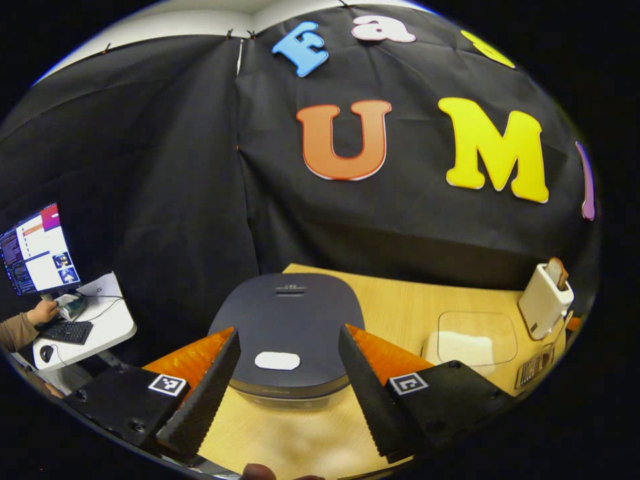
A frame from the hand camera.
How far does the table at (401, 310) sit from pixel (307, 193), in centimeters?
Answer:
roughly 50.0cm
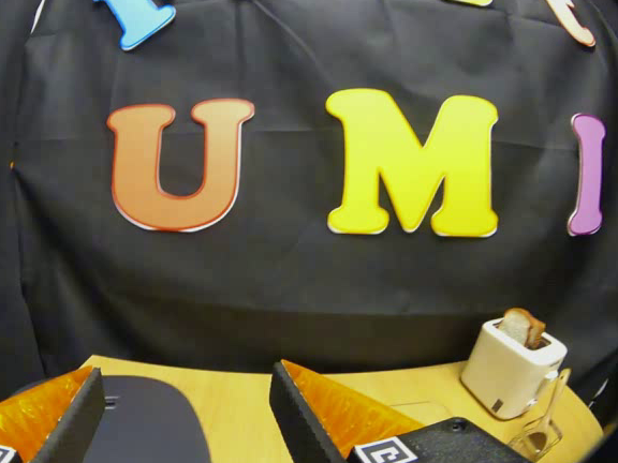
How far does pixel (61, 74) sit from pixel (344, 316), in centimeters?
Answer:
roughly 90.6cm
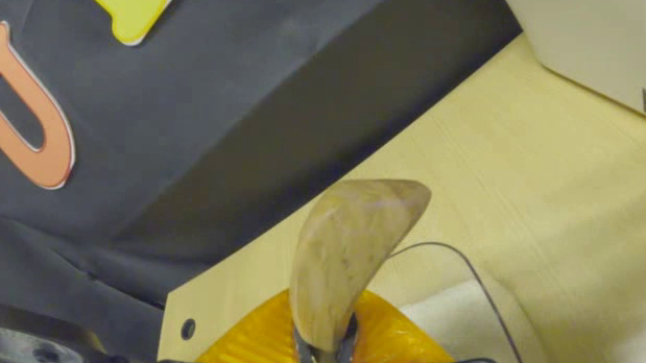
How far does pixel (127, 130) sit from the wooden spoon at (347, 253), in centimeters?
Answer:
roughly 47.5cm
